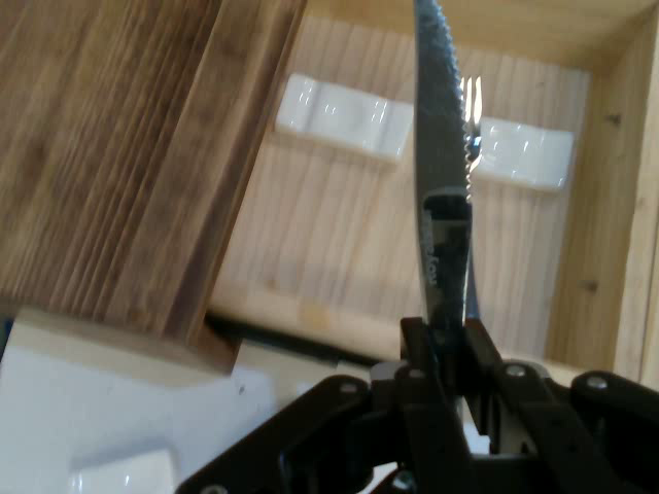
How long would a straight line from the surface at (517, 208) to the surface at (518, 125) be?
6.3 cm
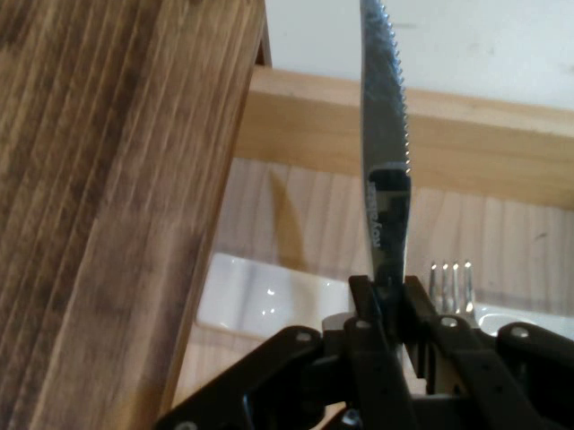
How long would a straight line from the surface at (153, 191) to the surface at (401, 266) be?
12.1 cm
